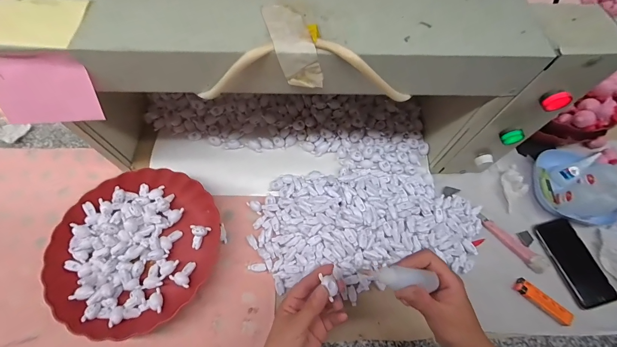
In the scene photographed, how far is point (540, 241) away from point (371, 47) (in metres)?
0.447

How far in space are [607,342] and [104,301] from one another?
742 mm

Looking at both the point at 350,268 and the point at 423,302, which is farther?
the point at 350,268

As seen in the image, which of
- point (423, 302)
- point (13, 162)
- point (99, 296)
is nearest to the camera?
point (423, 302)

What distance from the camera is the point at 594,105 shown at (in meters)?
0.480

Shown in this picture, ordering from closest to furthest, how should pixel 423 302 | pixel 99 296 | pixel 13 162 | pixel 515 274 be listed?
pixel 423 302 → pixel 99 296 → pixel 515 274 → pixel 13 162

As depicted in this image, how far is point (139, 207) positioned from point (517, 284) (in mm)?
629

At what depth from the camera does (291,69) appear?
0.977 ft

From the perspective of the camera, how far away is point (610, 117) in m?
0.495

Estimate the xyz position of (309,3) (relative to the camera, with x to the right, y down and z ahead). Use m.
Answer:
(0.001, -0.190, 0.312)

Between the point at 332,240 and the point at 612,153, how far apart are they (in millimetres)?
552

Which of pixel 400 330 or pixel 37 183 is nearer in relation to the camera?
pixel 400 330

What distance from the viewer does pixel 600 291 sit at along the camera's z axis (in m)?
0.443

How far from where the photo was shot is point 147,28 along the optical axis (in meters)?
0.326

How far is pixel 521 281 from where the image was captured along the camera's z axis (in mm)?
446

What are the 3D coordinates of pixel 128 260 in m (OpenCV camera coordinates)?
(-0.278, 0.134, 0.432)

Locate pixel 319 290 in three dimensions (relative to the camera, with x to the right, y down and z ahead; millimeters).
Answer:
(13, 140, 334)

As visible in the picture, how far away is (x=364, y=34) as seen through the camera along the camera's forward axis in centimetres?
29.8

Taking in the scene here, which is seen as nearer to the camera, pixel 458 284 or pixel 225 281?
pixel 458 284

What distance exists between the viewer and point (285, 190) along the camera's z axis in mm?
493

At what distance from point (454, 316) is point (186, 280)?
0.363 meters

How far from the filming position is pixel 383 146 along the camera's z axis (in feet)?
1.704

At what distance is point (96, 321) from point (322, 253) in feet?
1.088
